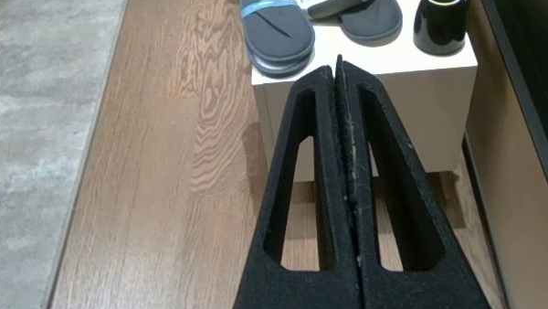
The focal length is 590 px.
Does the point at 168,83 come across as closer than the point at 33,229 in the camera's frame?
No

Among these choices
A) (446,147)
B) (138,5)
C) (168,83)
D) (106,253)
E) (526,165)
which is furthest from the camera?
(138,5)

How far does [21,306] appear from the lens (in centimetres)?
120.4

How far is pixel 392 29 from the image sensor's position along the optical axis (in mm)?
995

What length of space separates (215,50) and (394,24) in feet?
2.347

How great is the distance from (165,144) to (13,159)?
1.231 feet

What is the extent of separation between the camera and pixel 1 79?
1616 millimetres

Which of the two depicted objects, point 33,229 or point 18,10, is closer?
point 33,229

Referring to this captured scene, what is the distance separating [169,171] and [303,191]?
33.0cm

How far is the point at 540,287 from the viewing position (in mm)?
925

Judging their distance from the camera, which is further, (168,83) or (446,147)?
(168,83)

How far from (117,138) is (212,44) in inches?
15.05

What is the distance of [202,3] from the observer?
1741mm

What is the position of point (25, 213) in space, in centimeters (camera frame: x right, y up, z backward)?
(-56.5, -12.9, -133.9)

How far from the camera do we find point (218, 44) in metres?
1.621

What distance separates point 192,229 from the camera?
4.191 feet

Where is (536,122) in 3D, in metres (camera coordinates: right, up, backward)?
(0.402, 0.050, -0.897)

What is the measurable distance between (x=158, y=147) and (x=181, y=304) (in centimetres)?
40.8

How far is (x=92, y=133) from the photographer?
4.814 ft

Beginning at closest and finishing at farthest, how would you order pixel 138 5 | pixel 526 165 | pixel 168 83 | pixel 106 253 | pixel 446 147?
pixel 526 165 < pixel 446 147 < pixel 106 253 < pixel 168 83 < pixel 138 5

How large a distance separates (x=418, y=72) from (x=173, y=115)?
712 millimetres

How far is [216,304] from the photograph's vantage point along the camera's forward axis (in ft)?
3.833

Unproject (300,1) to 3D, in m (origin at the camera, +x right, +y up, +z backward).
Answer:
(0.045, 0.285, -1.063)
